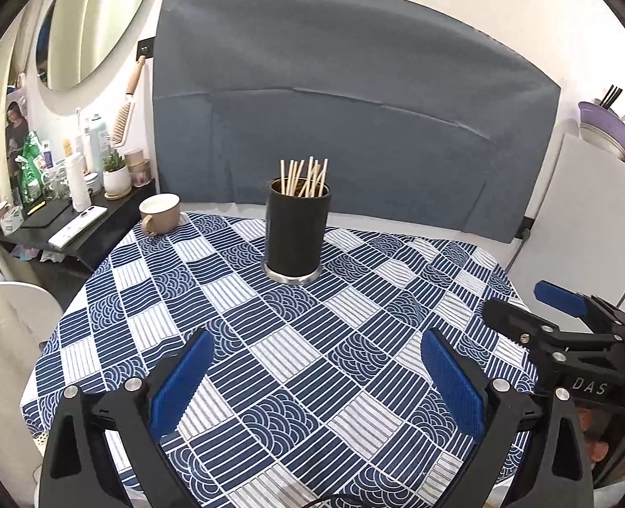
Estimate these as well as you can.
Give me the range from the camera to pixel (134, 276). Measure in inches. The depth is 16.1 inches.
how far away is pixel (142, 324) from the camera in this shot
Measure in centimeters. 33.0 centimeters from the camera.
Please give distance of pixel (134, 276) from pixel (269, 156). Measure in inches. Around 16.5 inches, point to point.
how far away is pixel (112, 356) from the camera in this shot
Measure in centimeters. Roughly 27.0 centimeters from the viewpoint.
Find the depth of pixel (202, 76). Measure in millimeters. The depth is 471 millimeters.
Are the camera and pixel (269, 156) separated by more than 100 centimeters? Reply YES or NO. NO
